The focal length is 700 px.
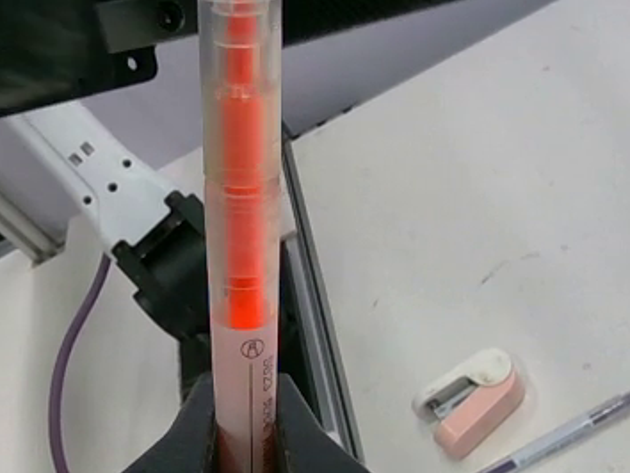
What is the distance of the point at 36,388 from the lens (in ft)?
2.091

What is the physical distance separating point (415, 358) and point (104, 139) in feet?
0.825

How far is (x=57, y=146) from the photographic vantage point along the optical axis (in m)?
0.434

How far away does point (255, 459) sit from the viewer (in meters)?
0.110

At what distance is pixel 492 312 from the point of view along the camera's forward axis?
477 mm

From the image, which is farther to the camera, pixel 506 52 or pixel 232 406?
pixel 506 52

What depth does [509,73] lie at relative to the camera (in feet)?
2.052

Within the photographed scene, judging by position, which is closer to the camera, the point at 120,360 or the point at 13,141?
the point at 120,360

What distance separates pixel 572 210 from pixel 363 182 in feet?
0.602

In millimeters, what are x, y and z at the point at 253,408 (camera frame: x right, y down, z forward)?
(-10, 27, 107)

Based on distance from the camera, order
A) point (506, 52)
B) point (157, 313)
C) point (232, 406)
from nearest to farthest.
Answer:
point (232, 406), point (157, 313), point (506, 52)

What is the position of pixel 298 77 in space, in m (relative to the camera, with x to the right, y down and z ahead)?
(-0.018, -0.161, 0.725)

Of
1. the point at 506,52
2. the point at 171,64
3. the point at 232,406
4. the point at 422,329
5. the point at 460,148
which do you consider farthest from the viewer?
the point at 171,64

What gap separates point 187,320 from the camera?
0.443 metres

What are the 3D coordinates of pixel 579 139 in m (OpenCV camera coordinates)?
(0.195, -0.071, 0.541)

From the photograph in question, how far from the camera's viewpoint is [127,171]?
44.0 cm

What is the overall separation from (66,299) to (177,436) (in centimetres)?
64.9

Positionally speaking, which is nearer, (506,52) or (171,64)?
(506,52)

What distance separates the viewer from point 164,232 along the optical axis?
0.434 metres

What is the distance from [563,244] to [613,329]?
7.6 cm

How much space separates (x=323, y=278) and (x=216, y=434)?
18.21 inches

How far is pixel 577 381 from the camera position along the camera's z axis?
16.49 inches

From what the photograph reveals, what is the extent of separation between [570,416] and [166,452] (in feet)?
1.188
